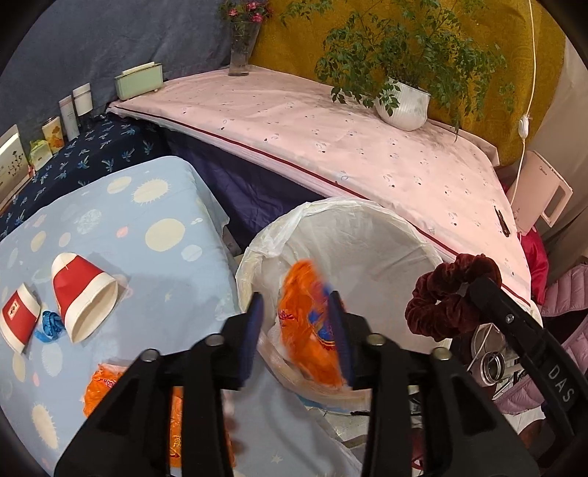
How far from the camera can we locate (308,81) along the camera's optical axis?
830 mm

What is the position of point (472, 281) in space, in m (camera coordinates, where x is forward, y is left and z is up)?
(0.117, -0.121, -0.030)

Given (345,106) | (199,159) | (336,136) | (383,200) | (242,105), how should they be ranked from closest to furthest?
(383,200)
(336,136)
(242,105)
(345,106)
(199,159)

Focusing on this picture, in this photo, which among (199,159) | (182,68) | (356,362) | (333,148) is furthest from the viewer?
(182,68)

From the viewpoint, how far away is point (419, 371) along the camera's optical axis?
61 millimetres

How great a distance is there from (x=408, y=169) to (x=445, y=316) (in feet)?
1.09

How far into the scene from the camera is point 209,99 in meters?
0.52

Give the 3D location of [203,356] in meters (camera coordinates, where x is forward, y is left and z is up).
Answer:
(0.065, 0.032, -0.041)

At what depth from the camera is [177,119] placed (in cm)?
41.2

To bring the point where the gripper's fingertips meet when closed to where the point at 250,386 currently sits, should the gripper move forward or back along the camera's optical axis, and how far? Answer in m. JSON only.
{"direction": "forward", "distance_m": 0.028}

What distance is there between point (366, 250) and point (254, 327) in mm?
285

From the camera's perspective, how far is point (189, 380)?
53mm

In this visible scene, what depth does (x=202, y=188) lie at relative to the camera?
399 millimetres

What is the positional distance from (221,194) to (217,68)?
0.78 m

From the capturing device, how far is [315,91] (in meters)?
0.68

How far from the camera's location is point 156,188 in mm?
302

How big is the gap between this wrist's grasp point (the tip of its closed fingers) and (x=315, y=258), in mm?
229

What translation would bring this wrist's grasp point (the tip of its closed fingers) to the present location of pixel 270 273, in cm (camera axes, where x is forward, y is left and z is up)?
(10.7, 2.6, -0.3)

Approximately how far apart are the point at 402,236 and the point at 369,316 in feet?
0.55

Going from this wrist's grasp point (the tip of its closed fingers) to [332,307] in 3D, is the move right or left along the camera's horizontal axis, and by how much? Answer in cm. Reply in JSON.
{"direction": "right", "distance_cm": 1.8}

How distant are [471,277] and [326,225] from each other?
219 mm

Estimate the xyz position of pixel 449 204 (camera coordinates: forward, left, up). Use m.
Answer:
(0.327, -0.272, 0.060)

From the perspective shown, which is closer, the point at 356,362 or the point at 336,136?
the point at 356,362

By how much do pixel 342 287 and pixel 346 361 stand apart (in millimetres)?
333

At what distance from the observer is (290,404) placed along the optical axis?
15.3 centimetres

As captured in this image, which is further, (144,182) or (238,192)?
(238,192)
